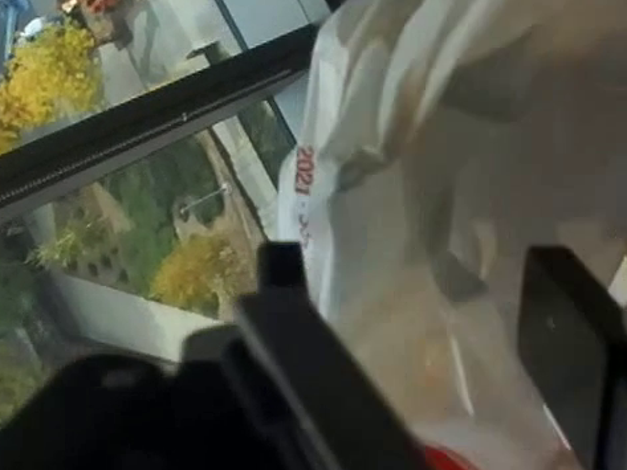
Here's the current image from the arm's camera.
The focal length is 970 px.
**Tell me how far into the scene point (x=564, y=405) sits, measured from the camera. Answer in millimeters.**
Its depth is about 156 mm.

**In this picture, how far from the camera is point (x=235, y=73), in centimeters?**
I'd estimate 143.3 cm.

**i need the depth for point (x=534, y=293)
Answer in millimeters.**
Estimated at 168 mm.

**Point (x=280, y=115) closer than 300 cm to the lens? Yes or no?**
Yes.

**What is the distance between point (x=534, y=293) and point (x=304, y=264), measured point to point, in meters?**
Approximately 0.039 m.

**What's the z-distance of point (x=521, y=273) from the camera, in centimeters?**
17.9 cm, roughly.

